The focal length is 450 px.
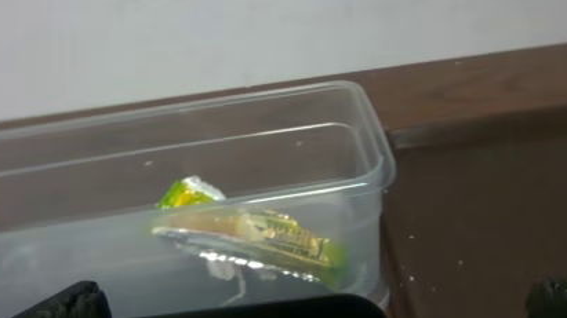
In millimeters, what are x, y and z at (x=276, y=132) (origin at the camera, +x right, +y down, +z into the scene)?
(-5, -21, 354)

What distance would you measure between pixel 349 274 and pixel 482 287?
0.293ft

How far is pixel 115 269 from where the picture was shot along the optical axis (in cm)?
25.9

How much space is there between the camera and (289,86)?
610 mm

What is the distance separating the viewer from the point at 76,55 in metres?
0.600

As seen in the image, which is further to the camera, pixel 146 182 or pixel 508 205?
pixel 146 182

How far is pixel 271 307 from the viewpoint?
10.11 inches

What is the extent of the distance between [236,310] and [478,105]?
0.360 metres

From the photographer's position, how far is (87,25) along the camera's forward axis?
0.578m

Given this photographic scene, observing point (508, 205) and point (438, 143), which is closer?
point (508, 205)

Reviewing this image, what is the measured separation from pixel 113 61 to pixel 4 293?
15.66 inches

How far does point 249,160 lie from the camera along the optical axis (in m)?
0.368

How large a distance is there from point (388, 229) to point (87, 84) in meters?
0.471

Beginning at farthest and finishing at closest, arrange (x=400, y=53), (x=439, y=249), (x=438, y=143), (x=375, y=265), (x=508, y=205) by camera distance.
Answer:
1. (x=400, y=53)
2. (x=438, y=143)
3. (x=508, y=205)
4. (x=439, y=249)
5. (x=375, y=265)

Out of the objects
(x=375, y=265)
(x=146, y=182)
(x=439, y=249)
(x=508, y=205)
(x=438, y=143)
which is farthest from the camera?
(x=438, y=143)

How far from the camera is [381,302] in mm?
277

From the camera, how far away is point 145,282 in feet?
0.874

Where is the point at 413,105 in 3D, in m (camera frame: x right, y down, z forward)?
(0.150, -0.062, 0.505)

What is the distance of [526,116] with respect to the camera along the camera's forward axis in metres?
0.426

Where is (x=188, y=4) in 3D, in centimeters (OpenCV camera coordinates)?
(-11.8, -19.4, 56.6)

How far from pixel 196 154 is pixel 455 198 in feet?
0.698

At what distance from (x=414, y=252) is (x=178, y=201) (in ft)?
0.557

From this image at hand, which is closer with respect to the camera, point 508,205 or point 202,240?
point 202,240
